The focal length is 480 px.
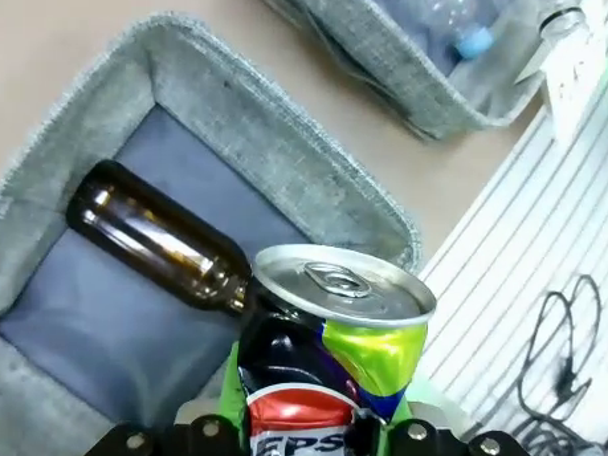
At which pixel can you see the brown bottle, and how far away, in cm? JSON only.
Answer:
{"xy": [154, 241], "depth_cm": 29.7}

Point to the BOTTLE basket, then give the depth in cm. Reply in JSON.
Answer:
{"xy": [29, 171], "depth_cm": 23.0}

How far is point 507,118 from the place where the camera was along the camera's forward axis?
0.308 meters

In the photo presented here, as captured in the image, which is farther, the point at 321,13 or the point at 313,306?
the point at 321,13

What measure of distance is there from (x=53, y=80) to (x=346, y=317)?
0.320m

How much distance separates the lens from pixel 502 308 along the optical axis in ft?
1.890

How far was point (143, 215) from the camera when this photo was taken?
0.970 feet

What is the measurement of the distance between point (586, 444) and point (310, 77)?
0.690 m

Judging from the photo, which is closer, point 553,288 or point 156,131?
point 156,131

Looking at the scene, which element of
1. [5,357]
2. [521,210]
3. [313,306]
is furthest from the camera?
[521,210]

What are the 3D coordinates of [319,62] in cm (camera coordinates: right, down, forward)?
(1.3, -13.1, 36.6)

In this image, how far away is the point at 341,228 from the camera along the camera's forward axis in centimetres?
34.6

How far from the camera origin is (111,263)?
33.1 cm

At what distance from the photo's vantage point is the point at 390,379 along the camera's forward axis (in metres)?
0.117

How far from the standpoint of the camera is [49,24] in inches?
12.58

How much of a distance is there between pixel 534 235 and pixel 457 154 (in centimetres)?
26.3

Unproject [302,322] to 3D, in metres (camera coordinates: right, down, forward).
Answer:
(0.000, 0.024, 0.120)

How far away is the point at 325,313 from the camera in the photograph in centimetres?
11.8

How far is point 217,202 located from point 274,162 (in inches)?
2.08
